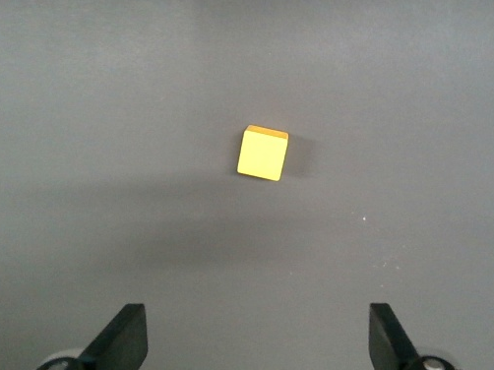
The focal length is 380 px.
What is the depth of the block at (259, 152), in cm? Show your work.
Real size ≈ 5.3 cm
Edges: (239, 148), (285, 157)
Size in pixels = √((285 - 239)² + (157 - 148)²) = 47 px
Distance from the camera = focal length · real size / size in pixels = 380 · 5.3 / 47 = 42.9 cm
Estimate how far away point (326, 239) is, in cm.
51.2
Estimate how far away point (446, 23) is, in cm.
43.5
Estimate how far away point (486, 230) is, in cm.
50.1
